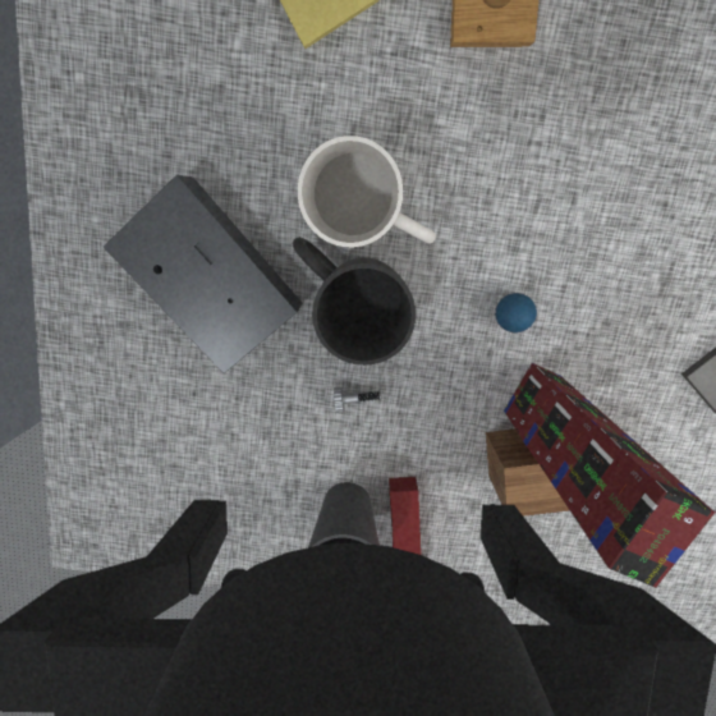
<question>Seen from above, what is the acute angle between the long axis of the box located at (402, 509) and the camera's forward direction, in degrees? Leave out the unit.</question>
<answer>7</answer>
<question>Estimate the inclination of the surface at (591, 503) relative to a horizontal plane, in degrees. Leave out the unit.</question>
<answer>90</answer>
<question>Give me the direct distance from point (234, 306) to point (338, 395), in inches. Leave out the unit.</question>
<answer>4.9</answer>
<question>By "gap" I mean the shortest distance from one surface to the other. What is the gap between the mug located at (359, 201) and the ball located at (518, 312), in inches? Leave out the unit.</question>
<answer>3.5</answer>
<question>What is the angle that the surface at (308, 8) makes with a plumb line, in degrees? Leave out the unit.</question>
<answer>90</answer>
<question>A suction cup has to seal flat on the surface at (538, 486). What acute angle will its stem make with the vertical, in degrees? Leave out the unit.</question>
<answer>0</answer>
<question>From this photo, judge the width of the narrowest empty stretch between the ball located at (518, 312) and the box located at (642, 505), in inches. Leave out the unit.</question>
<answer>1.6</answer>
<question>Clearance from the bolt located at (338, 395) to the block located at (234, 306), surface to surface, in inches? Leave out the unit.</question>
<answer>3.1</answer>
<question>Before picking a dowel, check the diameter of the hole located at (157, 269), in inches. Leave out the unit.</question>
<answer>0.3</answer>
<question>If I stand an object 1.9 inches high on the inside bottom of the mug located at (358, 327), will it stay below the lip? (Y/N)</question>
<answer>Y</answer>
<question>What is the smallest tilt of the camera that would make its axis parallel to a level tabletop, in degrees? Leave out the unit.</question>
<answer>72</answer>
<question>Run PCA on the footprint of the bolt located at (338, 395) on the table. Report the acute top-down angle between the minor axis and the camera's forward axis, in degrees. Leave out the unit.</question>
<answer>7</answer>
